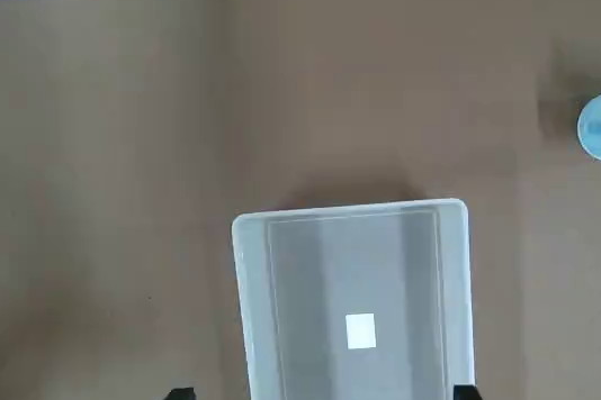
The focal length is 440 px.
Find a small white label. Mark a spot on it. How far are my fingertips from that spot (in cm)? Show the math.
Where the fingertips would meet: pixel (328, 389), depth ≈ 15.6 cm
Small white label: pixel (359, 324), depth ≈ 54.9 cm
Forward = object depth − fingertip depth = 54.9 − 15.6 = 39.3 cm
Right of the fingertips ≈ 1.7 cm
Down from the fingertips ≈ 5.5 cm
Distance = √(forward² + right² + down²) = √(39.3² + 1.7² + 5.5²) = 39.7 cm
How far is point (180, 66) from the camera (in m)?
0.518
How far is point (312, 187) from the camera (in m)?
0.529
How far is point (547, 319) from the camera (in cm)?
54.1
